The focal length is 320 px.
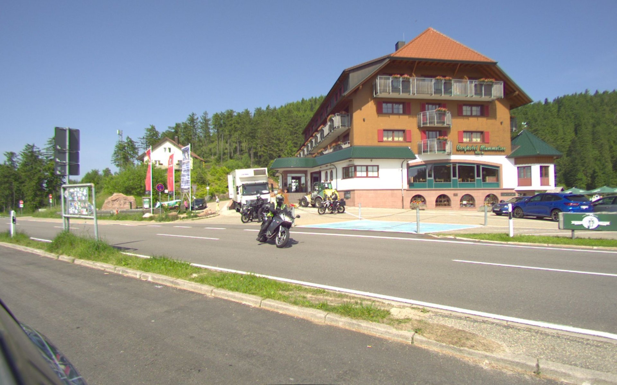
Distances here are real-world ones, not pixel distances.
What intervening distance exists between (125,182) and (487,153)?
4929 cm

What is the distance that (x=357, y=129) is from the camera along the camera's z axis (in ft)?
109

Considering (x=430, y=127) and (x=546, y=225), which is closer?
(x=546, y=225)

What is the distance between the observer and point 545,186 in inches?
1367

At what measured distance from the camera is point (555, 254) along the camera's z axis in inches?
302

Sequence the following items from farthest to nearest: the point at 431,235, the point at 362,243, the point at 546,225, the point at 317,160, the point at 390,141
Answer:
the point at 317,160, the point at 390,141, the point at 546,225, the point at 431,235, the point at 362,243

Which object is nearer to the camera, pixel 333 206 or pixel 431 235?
pixel 431 235

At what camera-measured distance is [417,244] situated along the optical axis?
9.70 metres

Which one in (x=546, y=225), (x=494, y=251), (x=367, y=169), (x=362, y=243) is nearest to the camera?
(x=494, y=251)

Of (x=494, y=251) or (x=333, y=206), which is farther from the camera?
(x=333, y=206)

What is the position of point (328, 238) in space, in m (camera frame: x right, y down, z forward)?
(0.92, 1.68, 11.71)

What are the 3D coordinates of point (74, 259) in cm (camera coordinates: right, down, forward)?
(-549, 159, 767)

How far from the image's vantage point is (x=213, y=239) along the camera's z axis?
1203cm

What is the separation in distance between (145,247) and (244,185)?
49.4 feet

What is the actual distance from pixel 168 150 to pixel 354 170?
2038 inches

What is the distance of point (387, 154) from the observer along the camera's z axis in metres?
31.8

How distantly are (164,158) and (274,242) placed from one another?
67228 mm

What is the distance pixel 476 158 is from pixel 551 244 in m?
29.0

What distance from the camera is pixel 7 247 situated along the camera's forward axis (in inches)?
420

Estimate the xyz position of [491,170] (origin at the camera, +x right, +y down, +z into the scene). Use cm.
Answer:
(2212, -239, 3785)

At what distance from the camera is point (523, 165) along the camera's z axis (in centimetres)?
3541

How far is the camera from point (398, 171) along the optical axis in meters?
32.5

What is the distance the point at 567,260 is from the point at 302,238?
25.1 feet
